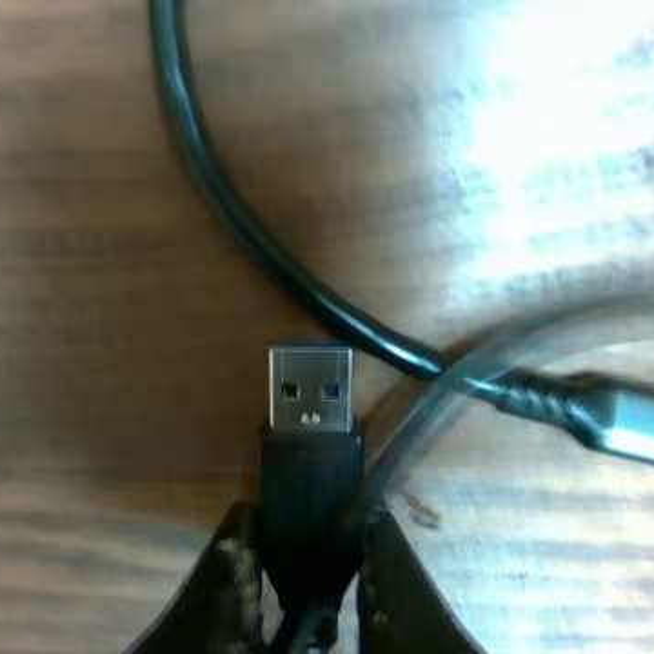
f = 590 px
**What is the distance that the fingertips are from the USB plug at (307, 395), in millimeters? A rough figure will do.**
approx. 26 millimetres

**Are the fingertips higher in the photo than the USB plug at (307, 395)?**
no

